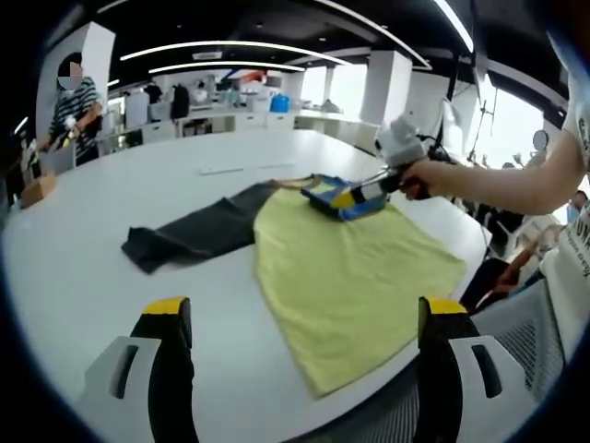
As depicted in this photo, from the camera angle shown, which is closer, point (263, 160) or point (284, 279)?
point (284, 279)

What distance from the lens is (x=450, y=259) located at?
0.306 m

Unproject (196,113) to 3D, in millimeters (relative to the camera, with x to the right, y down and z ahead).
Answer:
(-1489, -1473, 2156)

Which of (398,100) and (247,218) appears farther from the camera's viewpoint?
(398,100)

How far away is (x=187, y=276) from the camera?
0.223 metres

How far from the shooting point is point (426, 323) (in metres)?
0.075

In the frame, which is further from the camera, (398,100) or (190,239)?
(398,100)

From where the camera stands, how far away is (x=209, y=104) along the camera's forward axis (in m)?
4.319

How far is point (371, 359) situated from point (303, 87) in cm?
688.8

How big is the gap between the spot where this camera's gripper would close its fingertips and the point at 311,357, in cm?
10.0

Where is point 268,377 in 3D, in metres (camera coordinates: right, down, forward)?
(-0.033, 0.153, 0.141)

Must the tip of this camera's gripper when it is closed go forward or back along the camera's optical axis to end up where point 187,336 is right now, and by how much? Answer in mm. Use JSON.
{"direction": "back", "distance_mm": 51}

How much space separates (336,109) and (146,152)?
4.989 m

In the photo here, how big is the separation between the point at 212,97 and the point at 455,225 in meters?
6.146

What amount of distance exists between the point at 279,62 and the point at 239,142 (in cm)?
667.1

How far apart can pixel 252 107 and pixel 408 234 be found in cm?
246.9

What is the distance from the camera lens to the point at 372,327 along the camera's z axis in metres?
0.198

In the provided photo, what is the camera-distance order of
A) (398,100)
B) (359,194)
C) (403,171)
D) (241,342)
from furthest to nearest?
(398,100)
(359,194)
(403,171)
(241,342)

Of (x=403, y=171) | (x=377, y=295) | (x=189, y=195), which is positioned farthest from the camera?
(x=189, y=195)

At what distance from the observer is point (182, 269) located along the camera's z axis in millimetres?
229

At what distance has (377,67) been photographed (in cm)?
322.2

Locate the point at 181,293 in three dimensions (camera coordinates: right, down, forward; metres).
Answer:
(-0.154, 0.095, 0.199)

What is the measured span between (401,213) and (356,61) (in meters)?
5.963

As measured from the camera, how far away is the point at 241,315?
7.68 inches

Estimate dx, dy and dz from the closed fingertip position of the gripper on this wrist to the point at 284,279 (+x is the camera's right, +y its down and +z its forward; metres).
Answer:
(-0.022, 0.028, 0.123)

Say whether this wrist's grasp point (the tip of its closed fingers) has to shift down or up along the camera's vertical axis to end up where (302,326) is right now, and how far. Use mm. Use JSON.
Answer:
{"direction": "down", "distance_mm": 69}

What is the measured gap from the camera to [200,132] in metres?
3.915
